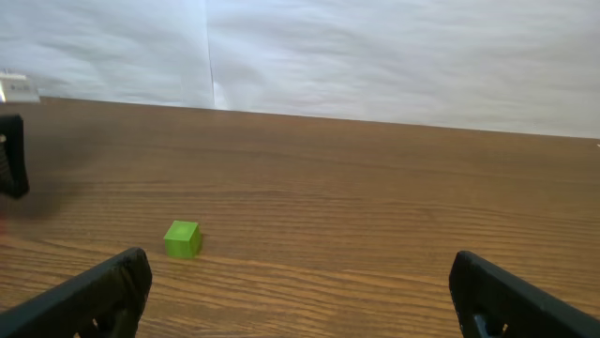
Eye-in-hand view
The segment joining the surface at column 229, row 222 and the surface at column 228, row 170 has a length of 11 cm.
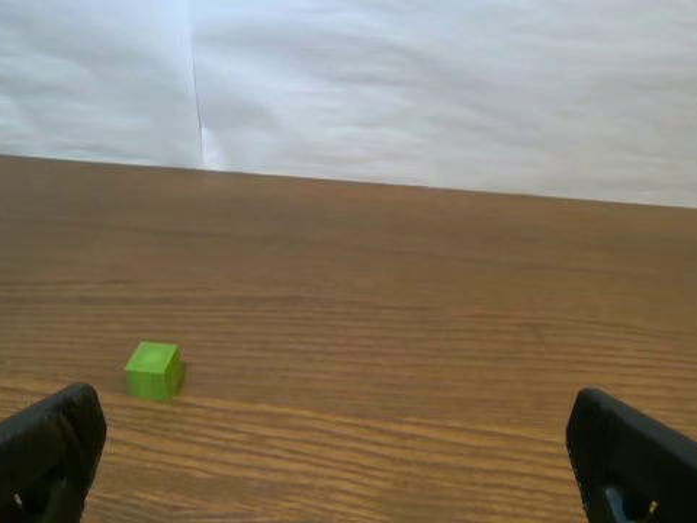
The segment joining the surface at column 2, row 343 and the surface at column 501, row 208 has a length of 53 cm.
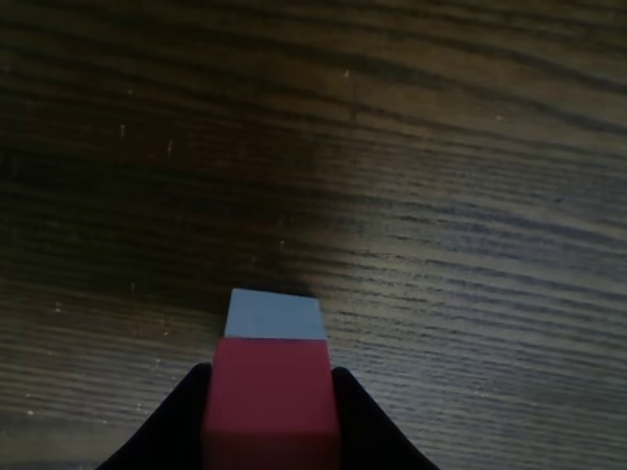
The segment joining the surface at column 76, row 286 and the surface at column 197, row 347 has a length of 4 cm.
